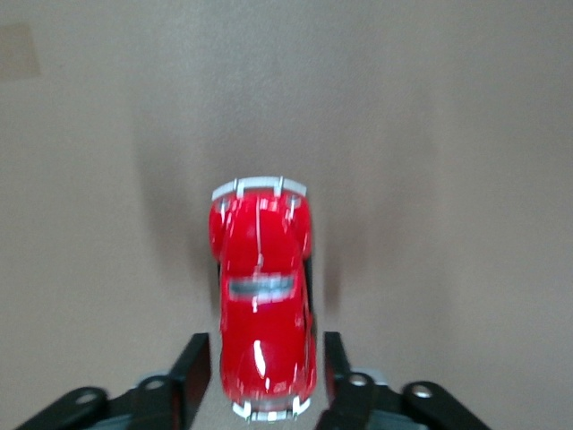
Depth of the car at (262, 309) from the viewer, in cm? The camera is 13.5 centimetres from the car at (262, 309).
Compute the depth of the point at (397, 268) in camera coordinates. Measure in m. That's 0.172 metres.
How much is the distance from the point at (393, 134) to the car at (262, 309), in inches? Estimated: 3.9 inches.
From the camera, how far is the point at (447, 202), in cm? I'd estimate 16.8 centimetres.
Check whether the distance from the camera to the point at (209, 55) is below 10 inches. Yep
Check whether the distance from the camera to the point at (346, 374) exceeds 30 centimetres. Nope
